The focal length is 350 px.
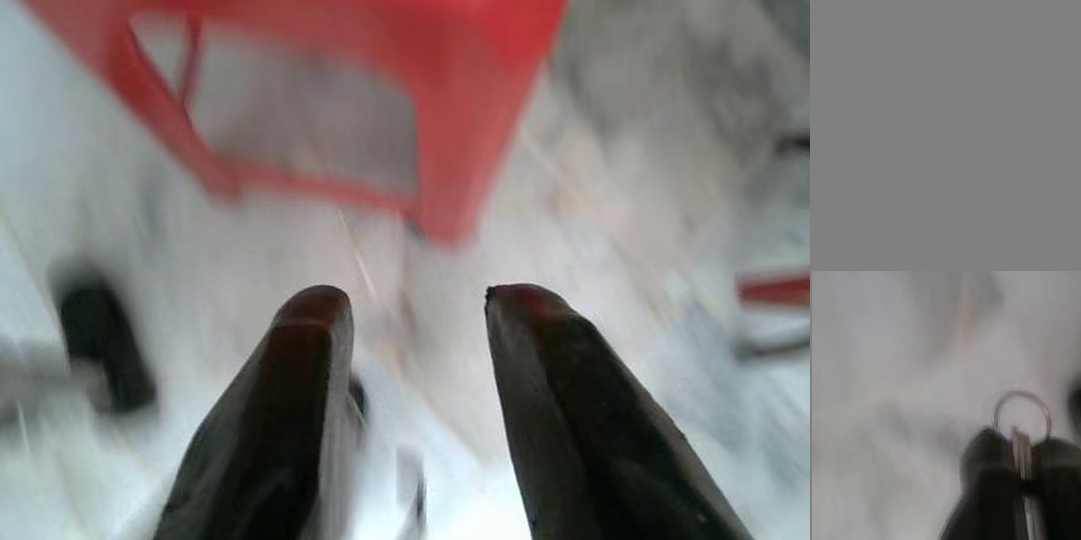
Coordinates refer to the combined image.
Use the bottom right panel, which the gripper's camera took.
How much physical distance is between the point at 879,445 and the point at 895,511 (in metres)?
0.13

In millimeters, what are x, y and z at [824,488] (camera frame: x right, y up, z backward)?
(-262, -182, -784)

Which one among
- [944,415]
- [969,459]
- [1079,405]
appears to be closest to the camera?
[969,459]

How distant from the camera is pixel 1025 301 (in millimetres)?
617

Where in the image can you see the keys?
(1021,441)

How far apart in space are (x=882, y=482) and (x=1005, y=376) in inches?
12.67

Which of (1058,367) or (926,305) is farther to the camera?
(926,305)

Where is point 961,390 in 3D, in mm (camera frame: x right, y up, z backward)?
(28, 28, -652)

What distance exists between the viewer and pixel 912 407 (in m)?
0.69

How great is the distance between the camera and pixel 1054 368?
0.60 meters

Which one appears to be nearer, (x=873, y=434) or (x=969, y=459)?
(x=969, y=459)

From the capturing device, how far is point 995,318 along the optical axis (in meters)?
0.63

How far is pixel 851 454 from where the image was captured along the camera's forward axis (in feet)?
2.44

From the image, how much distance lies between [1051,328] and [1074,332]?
41 mm

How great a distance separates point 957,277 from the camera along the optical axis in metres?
0.66

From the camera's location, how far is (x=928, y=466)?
26.37 inches

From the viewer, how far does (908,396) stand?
0.69 m

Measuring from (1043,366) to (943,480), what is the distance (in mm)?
281
